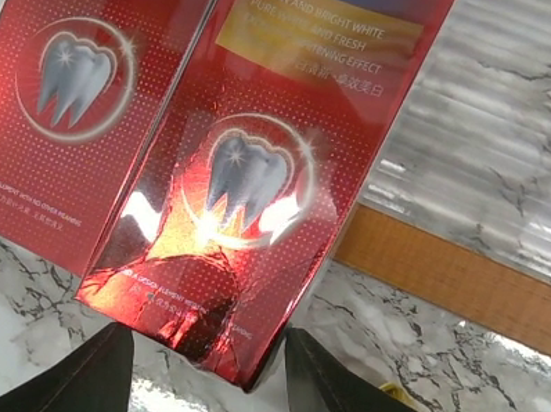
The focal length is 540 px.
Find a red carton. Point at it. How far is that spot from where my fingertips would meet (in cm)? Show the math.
Where the fingertips would meet: at (206, 341), depth ≈ 14.9 cm
Red carton: at (323, 28), depth ≈ 13.5 cm
Forward = object depth − fingertip depth = 13.5 − 14.9 = -1.4 cm
Right of the fingertips ≈ 3.0 cm
Down from the fingertips ≈ -8.0 cm
Straight-line distance = √(forward² + right² + down²) = √((-1.4)² + 3.0² + (-8.0)²) = 8.7 cm
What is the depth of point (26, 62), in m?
0.150
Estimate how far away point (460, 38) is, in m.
0.187
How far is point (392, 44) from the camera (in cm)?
13.2
